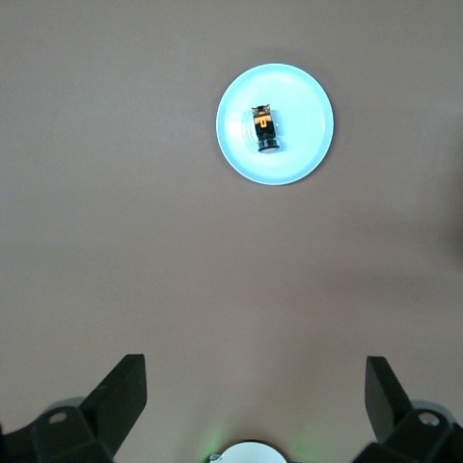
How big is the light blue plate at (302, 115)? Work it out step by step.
Physical size: about 18.5 cm
Opposite edges: (274, 64), (274, 184)
Apparent size = 184 - 64 = 120 px
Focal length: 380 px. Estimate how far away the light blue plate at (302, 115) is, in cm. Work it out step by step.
Depth = focal length * physical size / apparent size = 380 * 18.5 / 120 = 58.6 cm
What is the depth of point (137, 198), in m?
0.640
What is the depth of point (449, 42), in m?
0.567
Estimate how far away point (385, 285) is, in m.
0.642
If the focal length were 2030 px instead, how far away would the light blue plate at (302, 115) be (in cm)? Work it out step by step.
Depth = focal length * physical size / apparent size = 2030 * 18.5 / 120 = 313.0 cm
